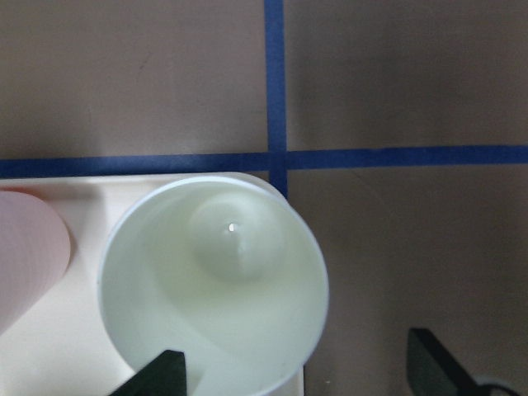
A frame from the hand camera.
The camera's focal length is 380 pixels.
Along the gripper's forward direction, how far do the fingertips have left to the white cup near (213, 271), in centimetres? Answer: Approximately 4.5 centimetres.
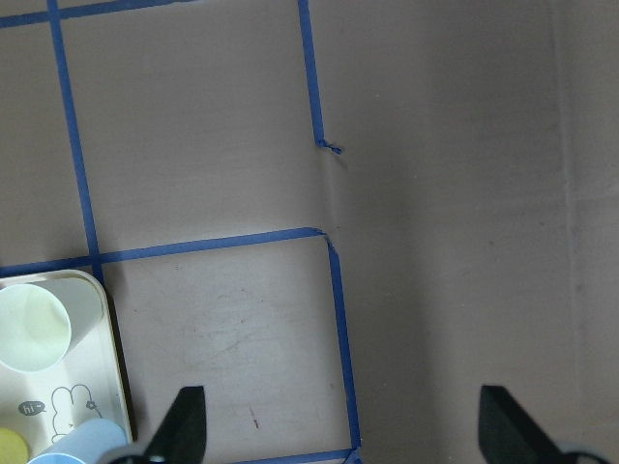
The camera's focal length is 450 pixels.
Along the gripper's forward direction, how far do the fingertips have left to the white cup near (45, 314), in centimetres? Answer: Approximately 29.2 centimetres.
